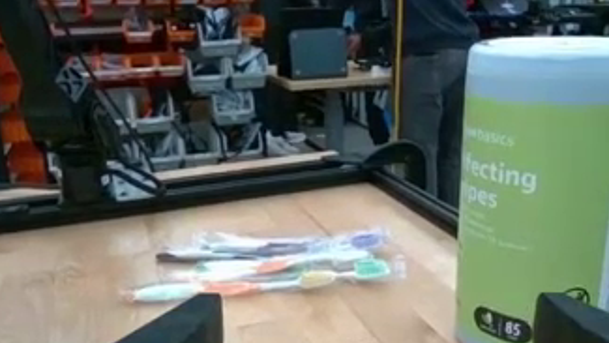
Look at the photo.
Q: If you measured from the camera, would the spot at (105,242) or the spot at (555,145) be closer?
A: the spot at (555,145)
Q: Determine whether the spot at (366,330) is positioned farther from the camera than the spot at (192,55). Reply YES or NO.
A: NO
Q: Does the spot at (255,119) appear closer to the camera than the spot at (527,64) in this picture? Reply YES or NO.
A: NO
